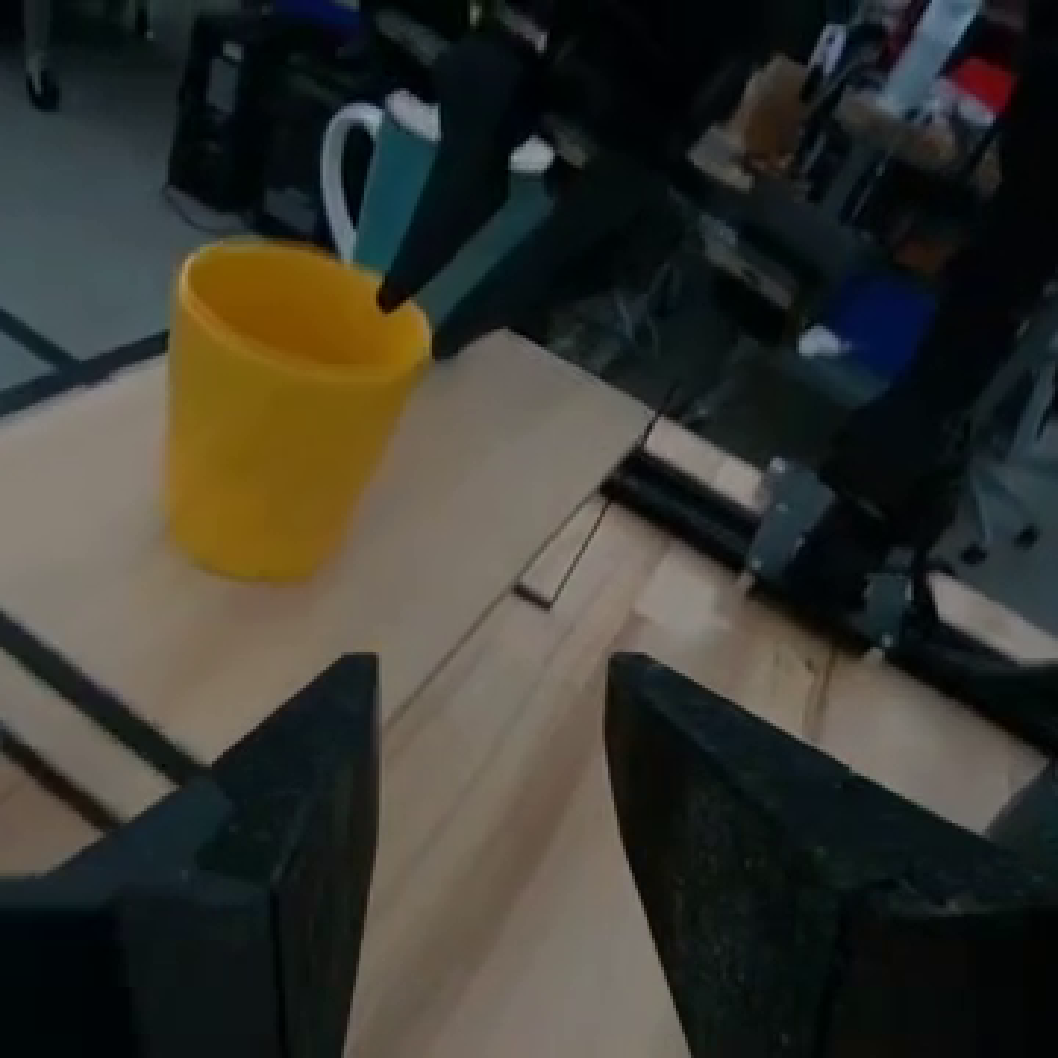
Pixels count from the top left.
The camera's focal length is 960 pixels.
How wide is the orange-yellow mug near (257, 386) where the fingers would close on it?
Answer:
75mm
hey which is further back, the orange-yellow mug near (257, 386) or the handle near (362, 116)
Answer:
the handle
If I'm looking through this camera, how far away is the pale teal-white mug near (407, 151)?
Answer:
465mm
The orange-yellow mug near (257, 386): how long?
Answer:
119mm
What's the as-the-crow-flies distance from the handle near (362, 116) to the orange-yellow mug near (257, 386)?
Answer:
290mm
